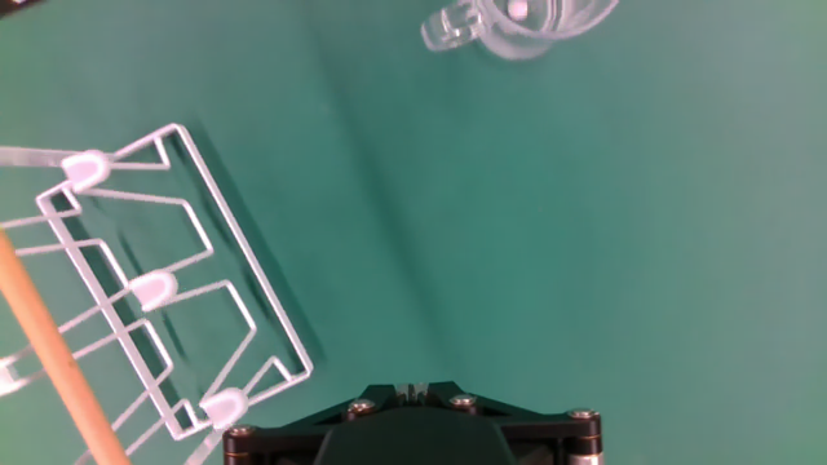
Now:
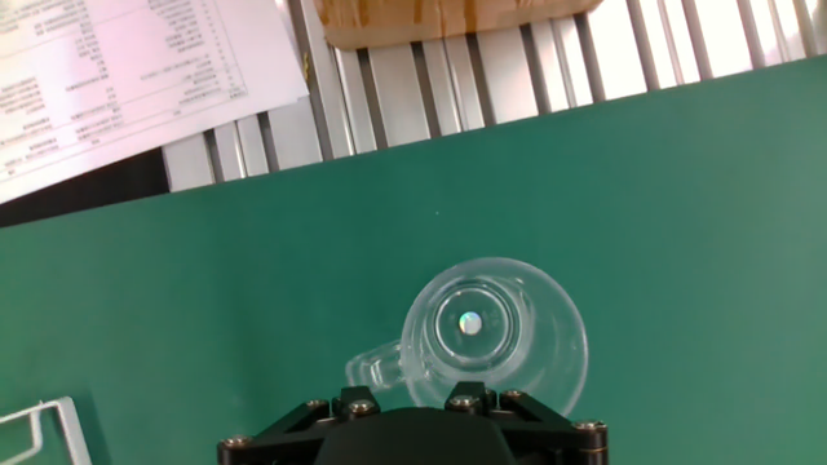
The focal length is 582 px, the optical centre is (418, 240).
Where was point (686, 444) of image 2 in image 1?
[717, 89]
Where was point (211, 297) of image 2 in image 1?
[286, 19]
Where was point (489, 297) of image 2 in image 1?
out of view
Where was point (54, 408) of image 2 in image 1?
[173, 133]
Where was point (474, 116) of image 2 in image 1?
out of view
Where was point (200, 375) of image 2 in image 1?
[290, 89]
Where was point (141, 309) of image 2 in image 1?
[228, 38]
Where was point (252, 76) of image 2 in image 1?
out of view
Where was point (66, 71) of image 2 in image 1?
out of view
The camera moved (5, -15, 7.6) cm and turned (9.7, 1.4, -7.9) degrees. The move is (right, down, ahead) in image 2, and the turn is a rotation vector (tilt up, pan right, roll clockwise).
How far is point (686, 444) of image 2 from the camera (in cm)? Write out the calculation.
Same point in image 1: (717, 89)
Lens distortion: small
With the camera's turn undone = (717, 89) rotated by (-9.7, -1.4, 7.9) degrees = (703, 231)
Disparity in y = 231 − 444 = -213 px
Pixels from centre = 231 − 240 = -9 px
Depth = (focal length × move down − pixels from centre × move ahead) ÷ disparity = (582 × (-15) − (-9) × 7.6) ÷ (-213) = (-8730 − (-68.4)) ÷ (-213) = -8661.6 ÷ (-213) = 40.7 cm
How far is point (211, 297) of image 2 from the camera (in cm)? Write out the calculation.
Same point in image 1: (286, 19)
Lens distortion: small
With the camera's turn undone = (286, 19) rotated by (-9.7, -1.4, 7.9) degrees = (302, 109)
Disparity in y = 109 − 297 = -188 px
Pixels from centre = 109 − 240 = -131 px
Depth = (focal length × move down − pixels from centre × move ahead) ÷ disparity = (582 × (-15) − (-131) × 7.6) ÷ (-188) = (-8730 − (-995.6)) ÷ (-188) = -7734.4 ÷ (-188) = 41.1 cm
